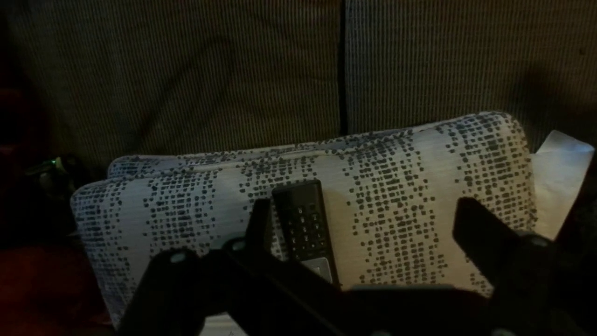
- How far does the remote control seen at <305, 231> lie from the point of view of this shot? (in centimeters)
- 34.5 centimeters, roughly.
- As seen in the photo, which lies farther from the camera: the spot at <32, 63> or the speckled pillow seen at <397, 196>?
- The spot at <32, 63> is more distant.
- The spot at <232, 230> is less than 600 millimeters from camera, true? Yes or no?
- yes
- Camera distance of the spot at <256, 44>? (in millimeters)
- Roughly 488 millimeters.
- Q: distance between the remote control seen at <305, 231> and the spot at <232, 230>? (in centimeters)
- That's roughly 9.0 centimeters.
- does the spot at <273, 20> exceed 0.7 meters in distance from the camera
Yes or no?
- no
